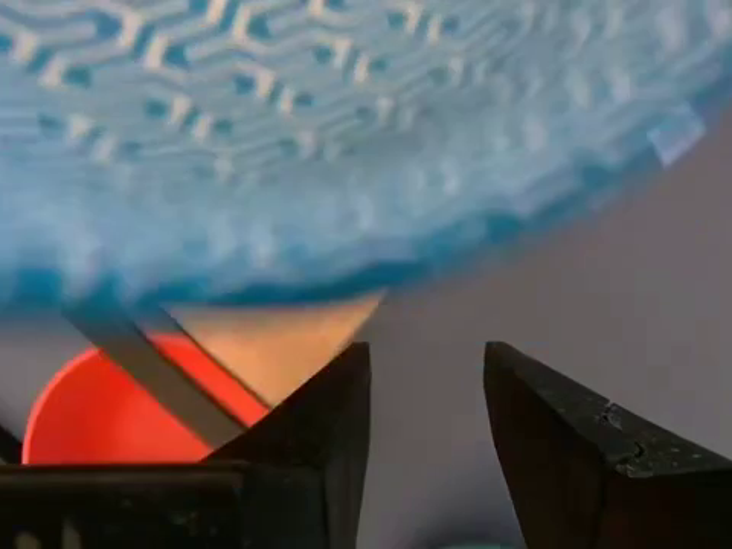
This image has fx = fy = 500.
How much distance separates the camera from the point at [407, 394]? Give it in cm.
30.8
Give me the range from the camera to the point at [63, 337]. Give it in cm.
33.7
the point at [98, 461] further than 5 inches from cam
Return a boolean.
true
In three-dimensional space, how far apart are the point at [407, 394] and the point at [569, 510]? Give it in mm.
244
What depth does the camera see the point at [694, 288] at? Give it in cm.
28.1
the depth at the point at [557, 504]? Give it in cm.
7.1
